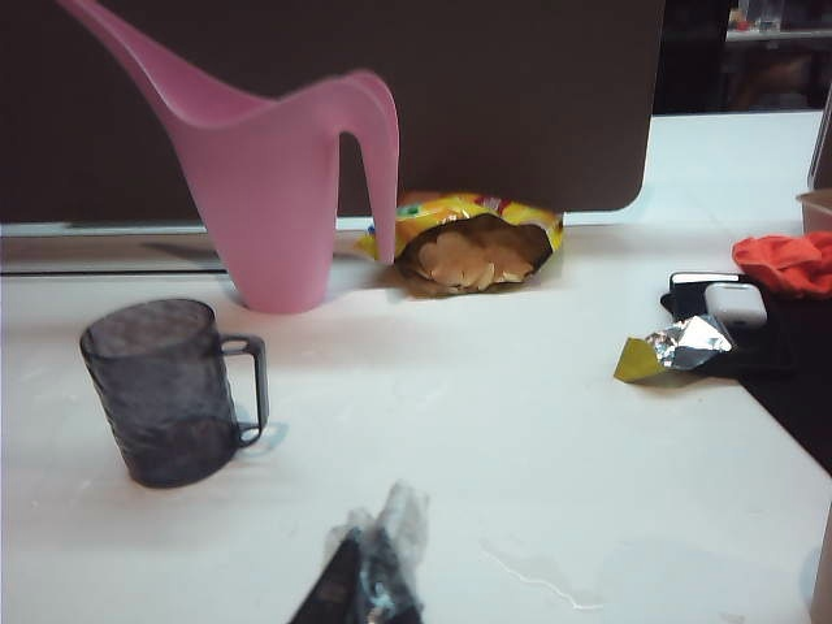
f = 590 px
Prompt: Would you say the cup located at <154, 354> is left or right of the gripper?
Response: left

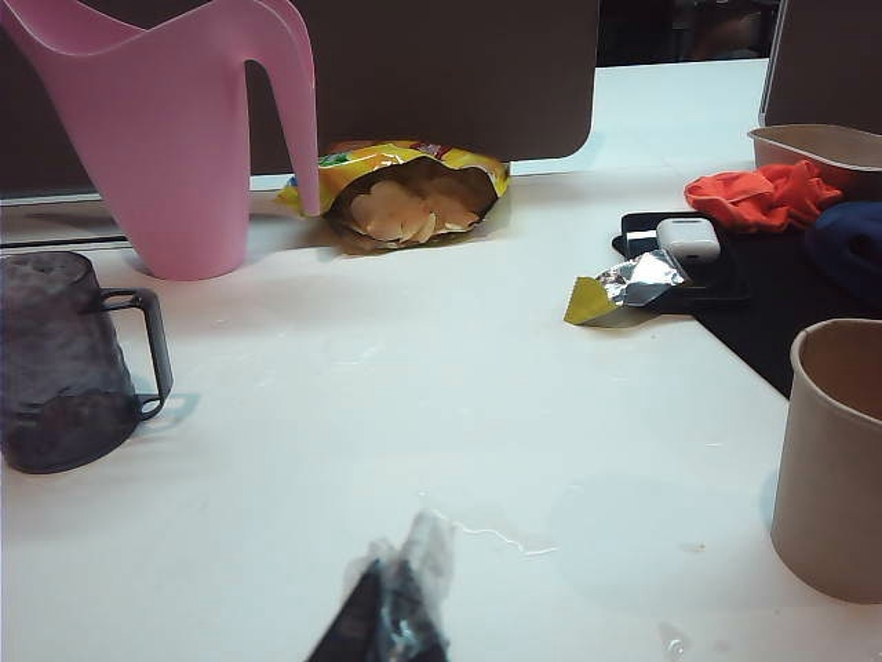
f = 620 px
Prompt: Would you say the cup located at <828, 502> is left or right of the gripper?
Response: right

